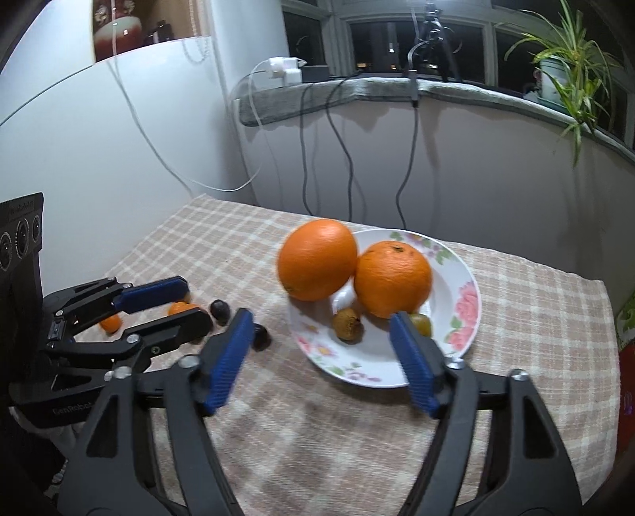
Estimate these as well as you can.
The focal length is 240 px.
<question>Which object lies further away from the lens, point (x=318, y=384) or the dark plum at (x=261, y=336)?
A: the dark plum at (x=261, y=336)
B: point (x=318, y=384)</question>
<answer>A</answer>
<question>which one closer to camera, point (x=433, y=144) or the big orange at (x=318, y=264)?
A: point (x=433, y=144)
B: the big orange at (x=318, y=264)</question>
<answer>B</answer>
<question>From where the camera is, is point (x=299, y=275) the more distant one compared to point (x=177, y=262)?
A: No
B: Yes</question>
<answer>A</answer>
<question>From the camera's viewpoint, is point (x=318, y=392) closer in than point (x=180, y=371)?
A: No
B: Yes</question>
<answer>A</answer>
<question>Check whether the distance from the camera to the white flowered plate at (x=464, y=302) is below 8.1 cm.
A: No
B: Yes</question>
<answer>A</answer>
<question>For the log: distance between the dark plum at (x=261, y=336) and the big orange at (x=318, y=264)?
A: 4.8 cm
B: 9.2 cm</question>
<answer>B</answer>
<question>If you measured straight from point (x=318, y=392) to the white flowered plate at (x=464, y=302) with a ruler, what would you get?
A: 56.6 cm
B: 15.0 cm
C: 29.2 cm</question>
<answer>B</answer>
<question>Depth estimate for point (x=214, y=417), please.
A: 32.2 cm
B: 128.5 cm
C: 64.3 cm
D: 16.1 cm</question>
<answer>D</answer>
